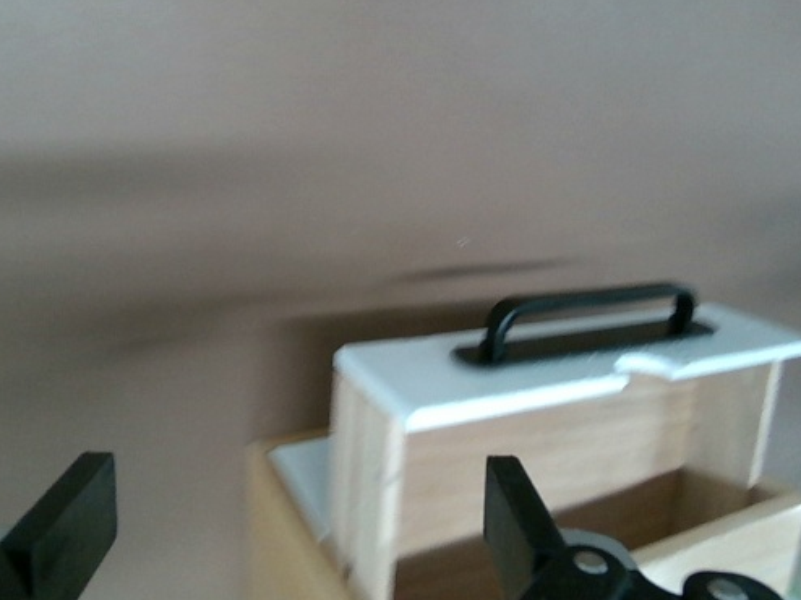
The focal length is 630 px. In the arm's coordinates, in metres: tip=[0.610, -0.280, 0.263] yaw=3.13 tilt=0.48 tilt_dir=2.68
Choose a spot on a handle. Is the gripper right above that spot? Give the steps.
Handle: pixel (508, 308)
Where the gripper would land: (144, 219)
Error right in the image ≈ 0.178 m
Error up in the image ≈ -0.043 m
Image right, in the arm's axes = (cos(yaw), sin(yaw)) = (cos(3.13), sin(3.13)) = (-1.000, 0.012)
Image up, in the arm's axes = (-sin(yaw), cos(yaw)) = (-0.012, -1.000)
Move = error right · image right + error up · image up = 0.178 · (-1.000, 0.012) + (-0.043) · (-0.012, -1.000) = (-0.177, 0.045) m
Target = tip + move = (0.610, -0.280) + (-0.177, 0.045) = (0.433, -0.235) m
Distance to move = √((-0.177)² + 0.045²) = 0.183 m
Lined up (within 0.02 m)? 0.183 ≥ 0.02, so no
